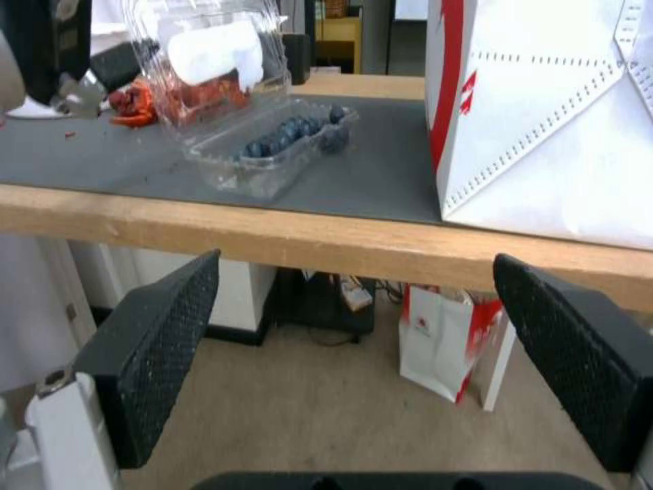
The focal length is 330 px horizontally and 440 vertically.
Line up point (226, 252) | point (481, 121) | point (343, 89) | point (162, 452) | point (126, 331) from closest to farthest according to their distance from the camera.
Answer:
point (126, 331), point (481, 121), point (226, 252), point (343, 89), point (162, 452)

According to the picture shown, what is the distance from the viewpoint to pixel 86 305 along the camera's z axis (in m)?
1.22

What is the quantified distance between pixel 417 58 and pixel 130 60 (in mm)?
2784

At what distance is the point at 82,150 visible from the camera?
1.325 ft

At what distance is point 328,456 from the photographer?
100.1 cm

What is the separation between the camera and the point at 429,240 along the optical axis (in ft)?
0.87

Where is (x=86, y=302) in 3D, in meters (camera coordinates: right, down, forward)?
(-0.887, 0.141, 1.217)

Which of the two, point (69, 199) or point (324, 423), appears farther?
point (324, 423)

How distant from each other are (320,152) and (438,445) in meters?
0.90

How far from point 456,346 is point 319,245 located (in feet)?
2.97

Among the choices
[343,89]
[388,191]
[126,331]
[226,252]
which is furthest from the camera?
[343,89]

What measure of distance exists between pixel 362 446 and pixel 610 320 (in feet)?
3.41

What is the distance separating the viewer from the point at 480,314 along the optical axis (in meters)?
0.99

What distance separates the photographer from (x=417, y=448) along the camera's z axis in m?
1.01

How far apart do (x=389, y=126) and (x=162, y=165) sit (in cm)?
30.9

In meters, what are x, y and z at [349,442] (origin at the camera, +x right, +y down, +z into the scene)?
(0.070, 0.445, 1.028)

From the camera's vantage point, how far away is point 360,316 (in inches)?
51.83

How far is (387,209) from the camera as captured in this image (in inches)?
11.90

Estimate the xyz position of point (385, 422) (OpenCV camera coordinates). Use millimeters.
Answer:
(190, 418, 1075)

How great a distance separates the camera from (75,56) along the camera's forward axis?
0.683 feet

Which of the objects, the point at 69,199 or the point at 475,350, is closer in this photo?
the point at 69,199

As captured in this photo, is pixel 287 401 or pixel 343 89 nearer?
pixel 343 89

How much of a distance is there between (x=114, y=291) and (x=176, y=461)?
60.0 centimetres
